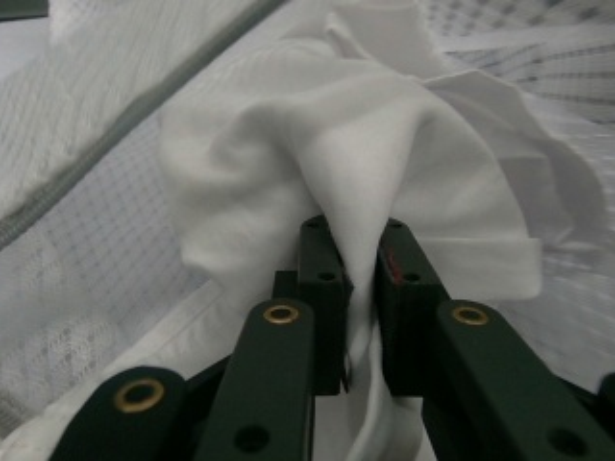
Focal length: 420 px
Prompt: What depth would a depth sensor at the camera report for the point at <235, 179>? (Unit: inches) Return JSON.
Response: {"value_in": 4.5}

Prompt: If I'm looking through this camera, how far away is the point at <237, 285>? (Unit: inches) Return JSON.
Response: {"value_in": 4.5}

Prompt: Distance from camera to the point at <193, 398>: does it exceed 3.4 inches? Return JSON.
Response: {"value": false}

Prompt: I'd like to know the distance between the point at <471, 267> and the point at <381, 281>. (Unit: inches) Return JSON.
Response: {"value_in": 1.9}

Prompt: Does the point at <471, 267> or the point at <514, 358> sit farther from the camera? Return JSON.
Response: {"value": "point at <471, 267>"}

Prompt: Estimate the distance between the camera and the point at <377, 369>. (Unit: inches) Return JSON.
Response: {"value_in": 3.2}

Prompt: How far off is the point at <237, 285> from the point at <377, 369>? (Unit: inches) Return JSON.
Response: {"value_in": 1.9}

